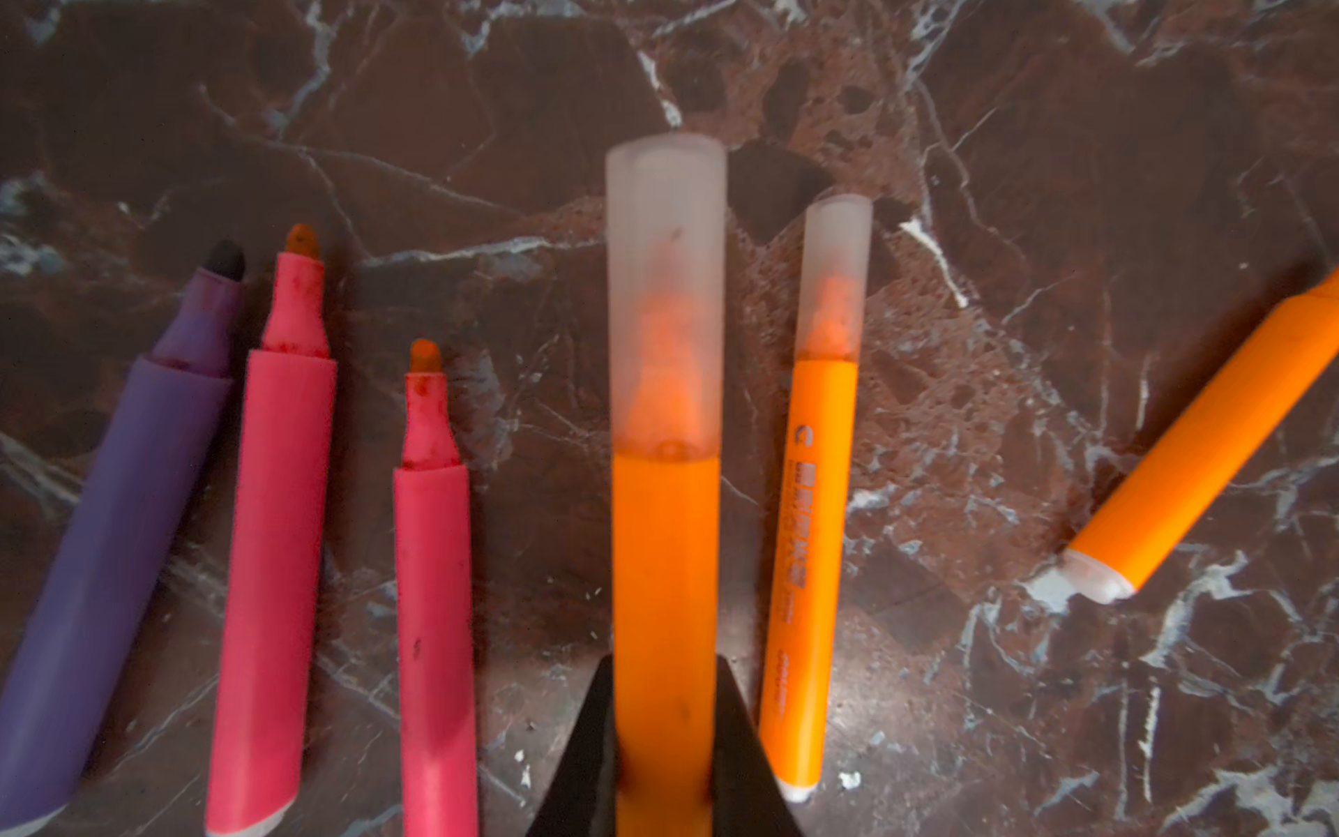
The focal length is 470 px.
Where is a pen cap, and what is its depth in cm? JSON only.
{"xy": [839, 219], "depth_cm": 10.9}
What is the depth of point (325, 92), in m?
0.107
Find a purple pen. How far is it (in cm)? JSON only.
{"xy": [164, 423], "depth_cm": 9.5}
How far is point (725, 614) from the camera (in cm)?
12.2
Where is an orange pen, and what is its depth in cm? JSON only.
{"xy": [806, 577], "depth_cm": 11.0}
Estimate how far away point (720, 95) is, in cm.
11.6
